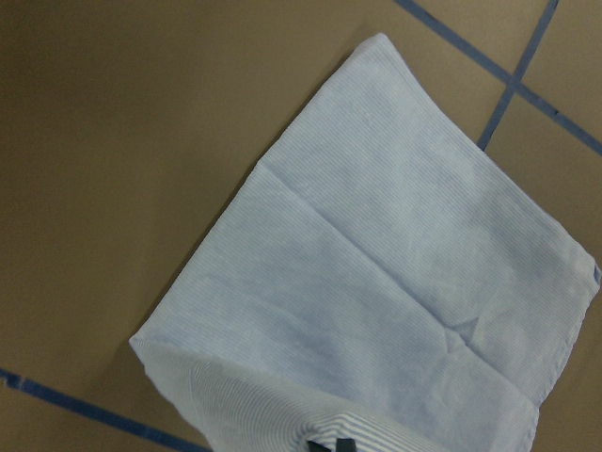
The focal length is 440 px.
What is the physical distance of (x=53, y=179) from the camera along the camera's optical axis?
311 mm

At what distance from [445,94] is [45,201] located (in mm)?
326

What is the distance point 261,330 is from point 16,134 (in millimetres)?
222

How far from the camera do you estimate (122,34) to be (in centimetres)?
31.3

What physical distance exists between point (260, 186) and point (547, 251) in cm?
27.0

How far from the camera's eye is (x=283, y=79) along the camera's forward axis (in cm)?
34.3

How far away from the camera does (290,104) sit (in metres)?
0.346

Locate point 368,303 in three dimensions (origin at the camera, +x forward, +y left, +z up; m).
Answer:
(0.358, -0.055, -0.061)

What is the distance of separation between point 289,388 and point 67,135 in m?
0.245

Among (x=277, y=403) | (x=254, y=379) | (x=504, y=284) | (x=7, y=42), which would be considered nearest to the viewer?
(x=277, y=403)

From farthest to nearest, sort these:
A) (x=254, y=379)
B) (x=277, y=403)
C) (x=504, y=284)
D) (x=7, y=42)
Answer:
(x=504, y=284)
(x=7, y=42)
(x=254, y=379)
(x=277, y=403)

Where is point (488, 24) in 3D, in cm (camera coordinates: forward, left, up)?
(37.5, -16.1, 17.5)

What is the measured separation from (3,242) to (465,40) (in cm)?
39.4

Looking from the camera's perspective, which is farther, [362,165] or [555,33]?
[555,33]

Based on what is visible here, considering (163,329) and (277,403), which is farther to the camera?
(163,329)

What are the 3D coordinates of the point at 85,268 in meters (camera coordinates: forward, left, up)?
(0.320, 0.158, -0.029)

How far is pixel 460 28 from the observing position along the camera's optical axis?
14.59 inches

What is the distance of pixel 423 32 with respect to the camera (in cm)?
36.4

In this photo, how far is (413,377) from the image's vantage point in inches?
14.73

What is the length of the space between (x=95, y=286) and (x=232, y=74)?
189mm

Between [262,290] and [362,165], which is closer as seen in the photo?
[262,290]

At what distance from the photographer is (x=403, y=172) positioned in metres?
0.362

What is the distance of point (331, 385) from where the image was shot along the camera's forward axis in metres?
0.352
